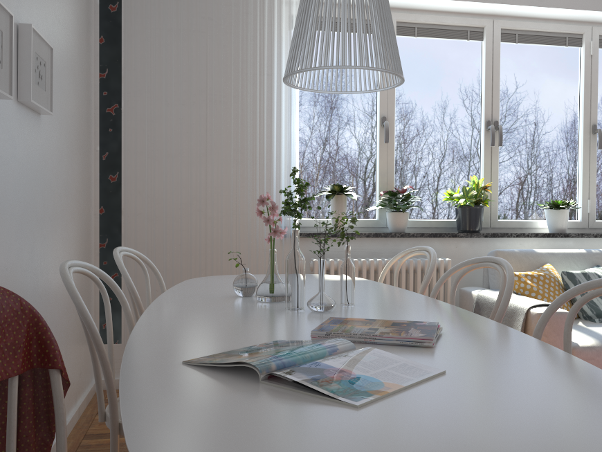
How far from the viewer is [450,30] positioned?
422 cm

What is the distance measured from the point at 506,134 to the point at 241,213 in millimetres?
1997

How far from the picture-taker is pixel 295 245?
5.86 feet

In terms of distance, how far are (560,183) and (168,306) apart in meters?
3.44

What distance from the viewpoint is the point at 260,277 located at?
2673 millimetres

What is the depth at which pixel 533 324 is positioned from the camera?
2928 mm

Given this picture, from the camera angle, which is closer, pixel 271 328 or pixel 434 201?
pixel 271 328

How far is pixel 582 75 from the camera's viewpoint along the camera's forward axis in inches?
171

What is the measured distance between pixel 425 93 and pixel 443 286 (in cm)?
137

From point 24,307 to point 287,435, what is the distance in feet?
2.58

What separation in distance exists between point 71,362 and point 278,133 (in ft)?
5.63

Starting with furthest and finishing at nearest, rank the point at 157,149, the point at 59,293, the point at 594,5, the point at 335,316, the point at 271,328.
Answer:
the point at 594,5
the point at 157,149
the point at 59,293
the point at 335,316
the point at 271,328

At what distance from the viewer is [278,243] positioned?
3744mm

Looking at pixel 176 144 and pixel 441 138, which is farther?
pixel 441 138

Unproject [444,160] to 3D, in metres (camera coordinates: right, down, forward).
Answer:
(1.00, -0.46, 4.24)

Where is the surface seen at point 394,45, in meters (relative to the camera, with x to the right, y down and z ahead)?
(0.22, -0.42, 1.41)

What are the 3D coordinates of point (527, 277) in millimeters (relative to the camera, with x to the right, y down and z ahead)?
(1271, 287, 3400)

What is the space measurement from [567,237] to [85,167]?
3079 mm

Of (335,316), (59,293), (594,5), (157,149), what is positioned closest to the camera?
(335,316)

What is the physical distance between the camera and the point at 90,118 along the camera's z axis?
3.55 metres

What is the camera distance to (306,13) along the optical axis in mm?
1405

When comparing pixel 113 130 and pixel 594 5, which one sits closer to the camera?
pixel 113 130

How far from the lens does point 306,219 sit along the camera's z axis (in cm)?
407
